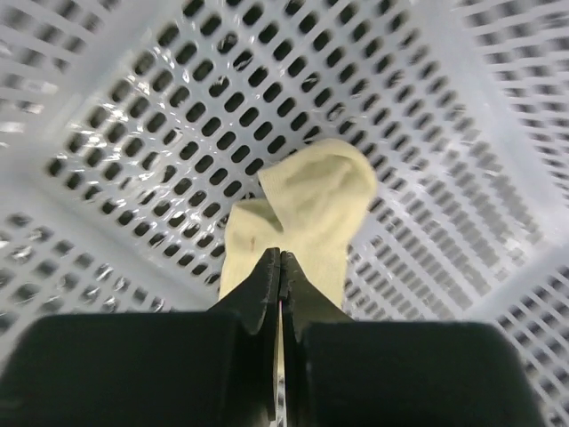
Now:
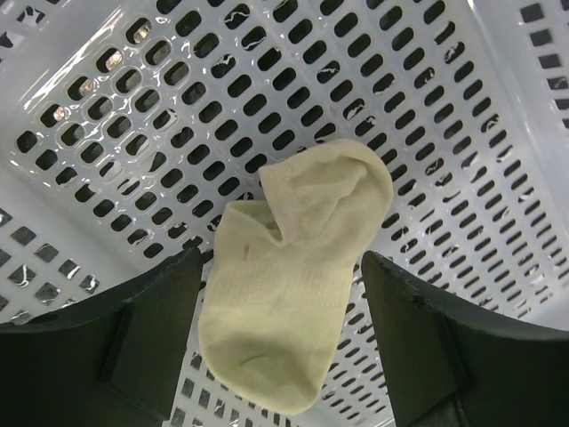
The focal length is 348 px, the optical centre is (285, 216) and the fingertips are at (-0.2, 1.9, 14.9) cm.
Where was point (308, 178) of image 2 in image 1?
[301, 176]
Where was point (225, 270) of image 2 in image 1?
[236, 261]
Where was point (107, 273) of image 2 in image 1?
[133, 273]
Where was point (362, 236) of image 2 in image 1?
[352, 221]
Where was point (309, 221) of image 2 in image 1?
[305, 212]
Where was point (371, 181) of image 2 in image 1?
[355, 173]
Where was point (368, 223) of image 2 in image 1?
[356, 209]
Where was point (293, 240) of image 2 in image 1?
[293, 230]
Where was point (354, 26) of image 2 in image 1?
[330, 40]
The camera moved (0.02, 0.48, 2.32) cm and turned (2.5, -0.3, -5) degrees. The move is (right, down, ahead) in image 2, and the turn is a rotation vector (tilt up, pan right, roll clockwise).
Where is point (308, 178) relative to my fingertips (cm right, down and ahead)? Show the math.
Match in image 1: (301, 176)
Lens distortion: small
Corrected for the turn = (301, 176) rotated by (-2.5, 0.3, 5) degrees = (306, 193)
Shift in y = 193 - 178 = 15 px
Pixels from centre = 193 - 216 = -23 px
Depth = (focal length · move down - pixels from centre · move ahead) / shift = (348 · 0.48 - (-23) · 2.32) / 15 = (167.04 - (-53.36)) / 15 = 220.4 / 15 = 14.7 cm
Right of the camera = (x - centre x) · depth / focal length = (308 - 285) · 14.7 / 348 = 1.0 cm
Down from the camera = (y - centre y) · depth / focal length = (178 - 216) · 14.7 / 348 = -1.6 cm
Offset = (right, down, depth) - fingertips = (1.0, -1.6, 14.7) - (-0.2, 1.9, 14.9) = (1.2, -3.5, -0.2) cm
Between the fingers? no
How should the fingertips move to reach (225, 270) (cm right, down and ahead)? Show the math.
Match in image 1: (236, 261)
Lens distortion: small
Corrected for the turn = (236, 261) rotated by (-2.5, 0.3, 5) degrees = (233, 272)
Shift in x = 233 - 225 = 8 px, too small to triangulate
Estimated depth ≈ 15.7 cm
Right of the camera = (x - centre x) · depth / focal length = (225 - 285) · 15.7 / 348 = -2.7 cm
Down from the camera = (y - centre y) · depth / focal length = (270 - 216) · 15.7 / 348 = 2.4 cm
Offset = (right, down, depth) - fingertips = (-2.7, 2.4, 15.7) - (-0.2, 1.9, 14.9) = (-2.5, 0.5, 0.8) cm
Between the fingers? maybe
